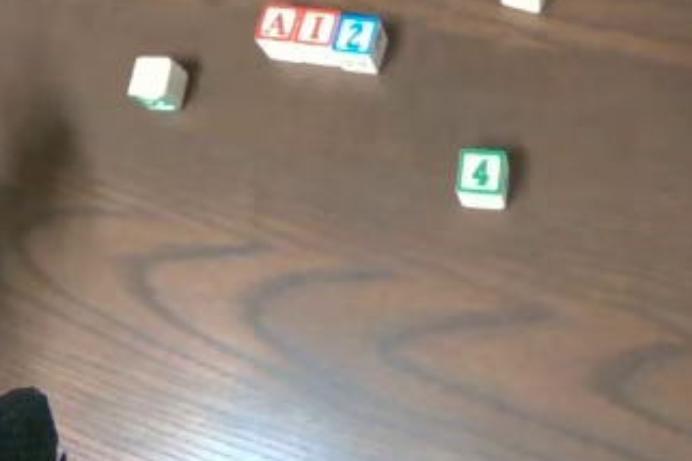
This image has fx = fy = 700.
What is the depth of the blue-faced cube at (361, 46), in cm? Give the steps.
Physical span: about 4.1 cm
Edges: (361, 14), (361, 72)
Span in pixels = 72 - 14 = 58 px
Depth = focal length * physical span / span in pixels = 700 * 4.1 / 58 = 49.5 cm
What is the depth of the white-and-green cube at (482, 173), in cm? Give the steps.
Physical span: about 3.7 cm
Edges: (482, 149), (482, 207)
Span in pixels = 207 - 149 = 58 px
Depth = focal length * physical span / span in pixels = 700 * 3.7 / 58 = 44.7 cm
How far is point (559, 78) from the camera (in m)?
0.482
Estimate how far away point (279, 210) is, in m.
0.497
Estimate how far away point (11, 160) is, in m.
0.563
